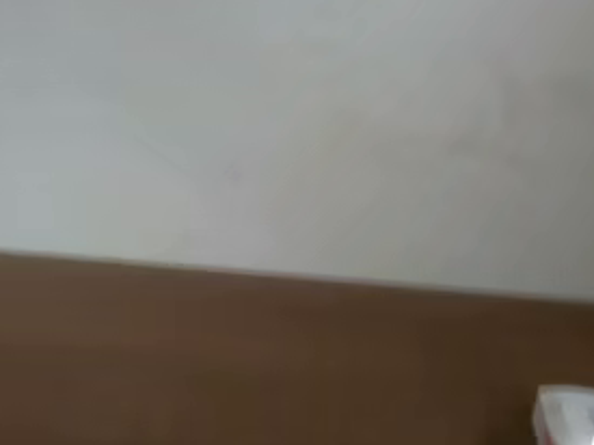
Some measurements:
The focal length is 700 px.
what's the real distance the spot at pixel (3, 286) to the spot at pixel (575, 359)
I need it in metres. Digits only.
0.474
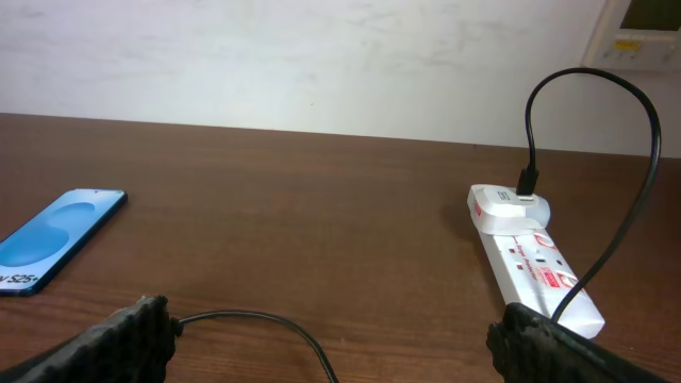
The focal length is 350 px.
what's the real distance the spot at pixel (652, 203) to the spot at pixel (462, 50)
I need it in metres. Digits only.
0.340
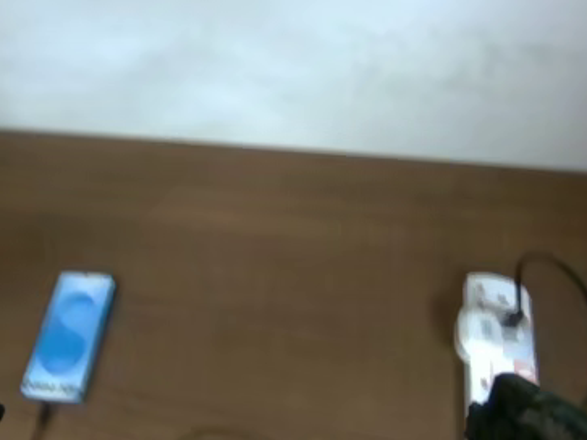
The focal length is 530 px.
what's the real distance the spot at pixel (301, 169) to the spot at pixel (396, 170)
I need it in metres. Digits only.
0.133
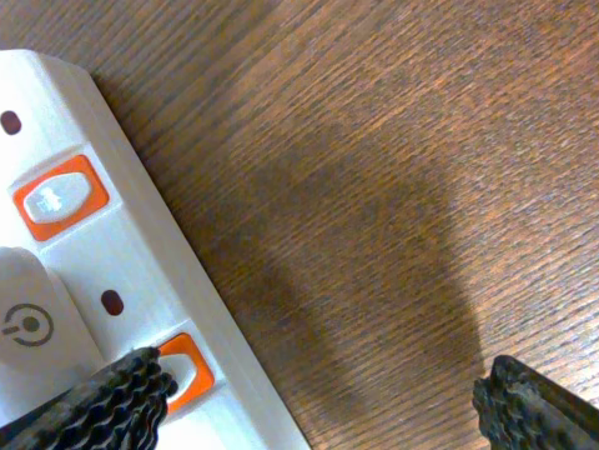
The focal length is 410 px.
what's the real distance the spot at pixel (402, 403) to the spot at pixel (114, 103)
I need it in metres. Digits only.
0.128
